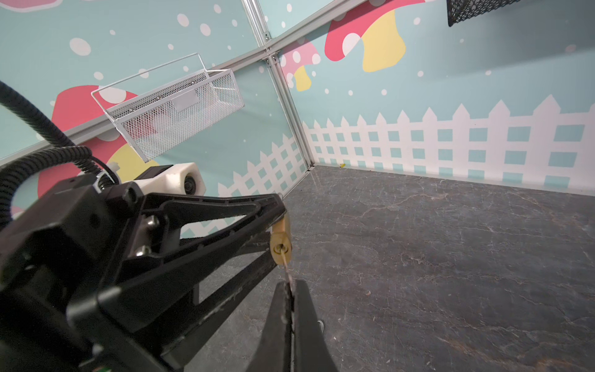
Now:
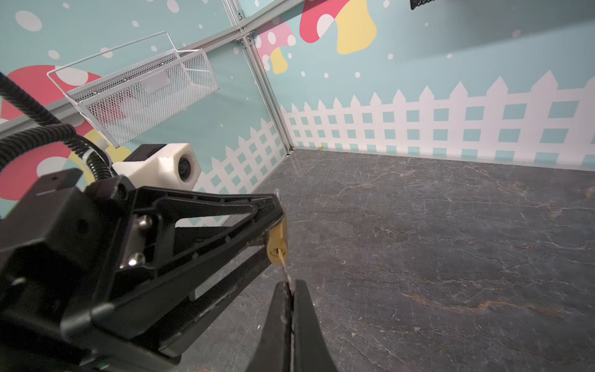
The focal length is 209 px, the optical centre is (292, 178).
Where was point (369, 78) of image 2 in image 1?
[397, 95]
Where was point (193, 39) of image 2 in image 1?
[222, 59]
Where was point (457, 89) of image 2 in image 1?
[497, 108]
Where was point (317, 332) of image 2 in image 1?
on the gripper
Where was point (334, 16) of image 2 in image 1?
[360, 35]
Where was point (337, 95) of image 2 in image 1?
[362, 112]
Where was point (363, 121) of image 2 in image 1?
[388, 139]
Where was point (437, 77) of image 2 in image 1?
[473, 95]
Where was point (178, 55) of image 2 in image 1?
[208, 74]
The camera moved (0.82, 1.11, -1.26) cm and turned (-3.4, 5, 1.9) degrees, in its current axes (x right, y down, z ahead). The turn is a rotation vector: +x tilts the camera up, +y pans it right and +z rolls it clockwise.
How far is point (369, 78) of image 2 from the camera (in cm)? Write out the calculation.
Same point in image 1: (397, 95)
Lens distortion: small, but non-square pixels can throw off triangulation
Depth by eye ≈ 54.5 cm
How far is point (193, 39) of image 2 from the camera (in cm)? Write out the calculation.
Same point in image 1: (222, 59)
Lens distortion: small, but non-square pixels can throw off triangulation
Depth by eye ≈ 58.9 cm
